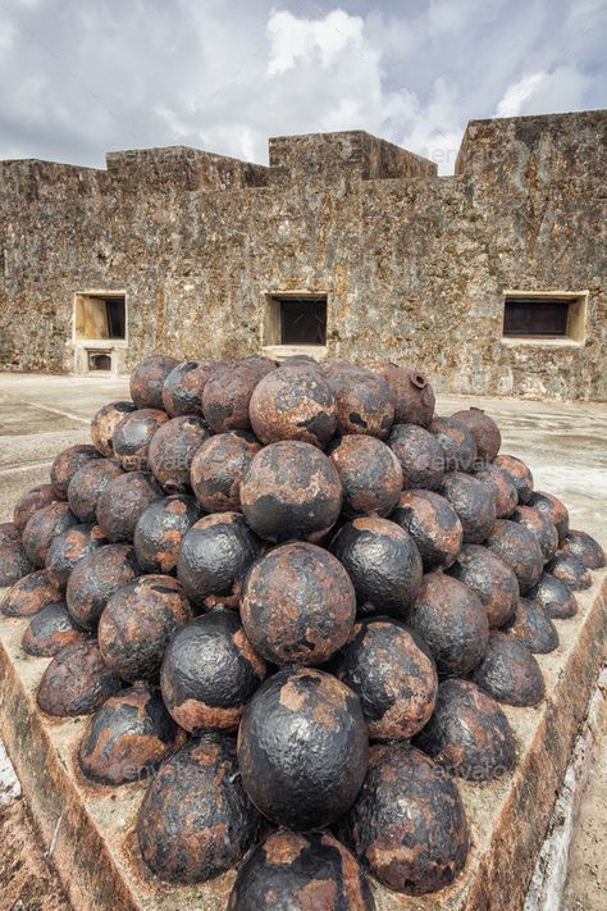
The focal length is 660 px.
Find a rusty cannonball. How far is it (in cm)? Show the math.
Location: (302, 748)
Opposite edges: (301, 829), (304, 668)
Span in pixels = √((304 − 301)² + (829 − 668)²) = 161 px
Actual span ≈ 27.0 cm
Depth = focal length × actual span / span in pixels = 660 × 27.0 / 161 = 110.7 cm
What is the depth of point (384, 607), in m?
1.390
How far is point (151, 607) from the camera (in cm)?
142.3
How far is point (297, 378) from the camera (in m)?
1.519
